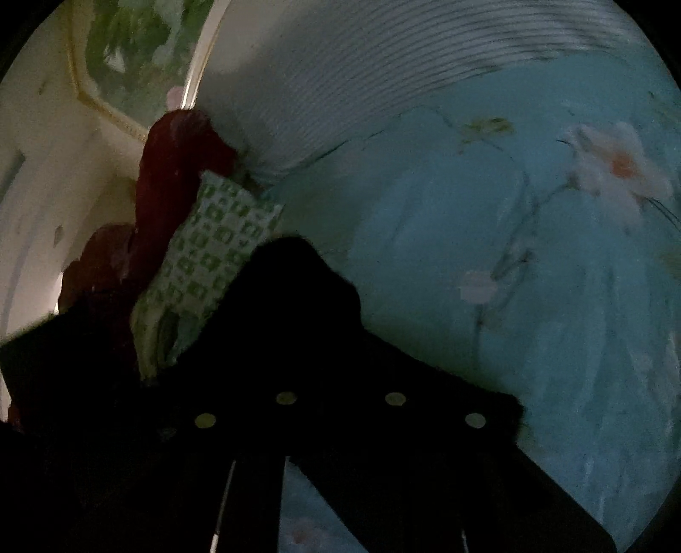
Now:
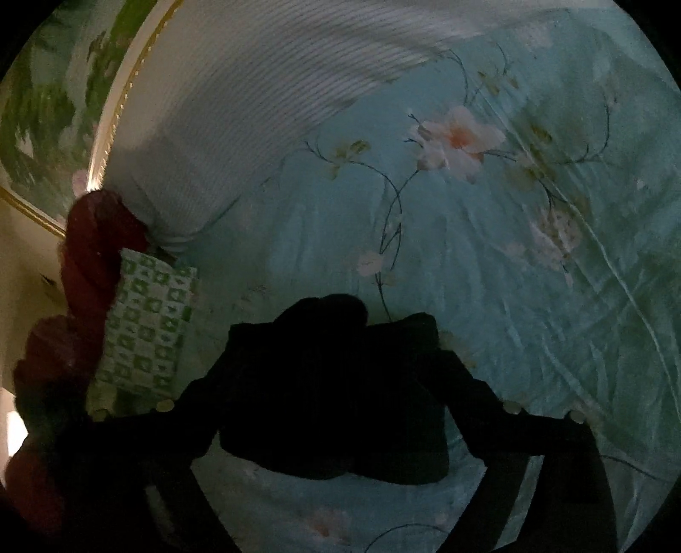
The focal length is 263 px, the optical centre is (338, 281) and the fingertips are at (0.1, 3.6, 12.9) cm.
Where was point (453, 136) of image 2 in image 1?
[615, 159]
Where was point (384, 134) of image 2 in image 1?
[533, 122]
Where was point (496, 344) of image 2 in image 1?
[566, 469]
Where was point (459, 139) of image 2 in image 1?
[621, 166]
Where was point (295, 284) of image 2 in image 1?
[378, 268]
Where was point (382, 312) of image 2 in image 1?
[467, 359]
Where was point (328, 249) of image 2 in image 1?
[430, 243]
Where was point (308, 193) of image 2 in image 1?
[424, 161]
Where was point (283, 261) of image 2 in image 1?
[374, 235]
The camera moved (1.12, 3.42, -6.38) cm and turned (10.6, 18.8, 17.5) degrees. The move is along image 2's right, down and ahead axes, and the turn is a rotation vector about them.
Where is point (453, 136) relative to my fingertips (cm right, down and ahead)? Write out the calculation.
Same point in image 1: (615, 159)
Lens distortion: too large to triangulate
Depth by eye ≈ 22.8 cm
Right of the camera ≈ 12.2 cm
Down from the camera ≈ -15.3 cm
Offset = (right, down, depth) − fingertips = (12.2, -15.3, 22.8) − (0.1, 3.6, 12.9) = (12.1, -18.9, 9.9) cm
Between the fingers? no
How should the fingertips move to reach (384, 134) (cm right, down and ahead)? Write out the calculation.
Same point in image 1: (533, 122)
Lens distortion: too large to triangulate
Depth by eye ≈ 27.8 cm
Right of the camera ≈ 5.5 cm
Down from the camera ≈ -17.7 cm
Offset = (right, down, depth) − fingertips = (5.5, -17.7, 27.8) − (0.1, 3.6, 12.9) = (5.4, -21.3, 14.9) cm
Between the fingers? no
